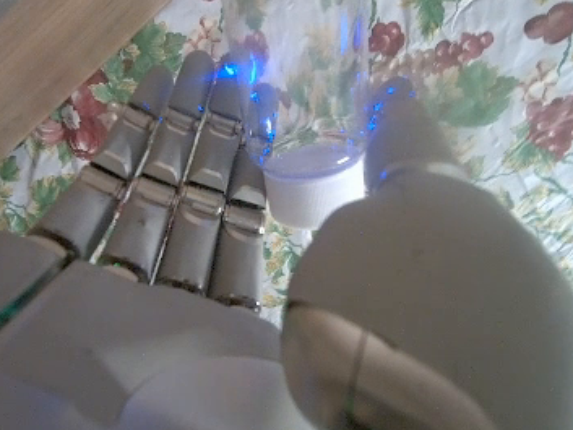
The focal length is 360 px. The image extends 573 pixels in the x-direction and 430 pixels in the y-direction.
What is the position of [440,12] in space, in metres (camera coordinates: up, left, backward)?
(0.226, -0.180, -0.461)

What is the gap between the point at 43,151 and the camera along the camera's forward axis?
1.536 ft

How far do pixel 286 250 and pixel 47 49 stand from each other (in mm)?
383

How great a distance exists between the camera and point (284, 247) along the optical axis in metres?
0.55

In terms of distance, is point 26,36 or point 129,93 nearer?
point 26,36

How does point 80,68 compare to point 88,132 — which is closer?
point 80,68

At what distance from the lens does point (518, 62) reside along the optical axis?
48.6 cm

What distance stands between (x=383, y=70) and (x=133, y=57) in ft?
1.05

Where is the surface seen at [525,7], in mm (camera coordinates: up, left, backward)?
(227, -274, -467)

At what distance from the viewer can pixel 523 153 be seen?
1.720ft

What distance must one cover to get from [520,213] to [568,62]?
18.0cm

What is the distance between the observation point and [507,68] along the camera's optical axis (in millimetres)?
487

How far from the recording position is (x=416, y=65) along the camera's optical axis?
479 mm

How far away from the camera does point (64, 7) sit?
9.65 inches

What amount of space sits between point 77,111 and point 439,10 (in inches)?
18.70

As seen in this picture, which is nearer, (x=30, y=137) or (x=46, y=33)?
(x=46, y=33)

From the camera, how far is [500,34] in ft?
1.56
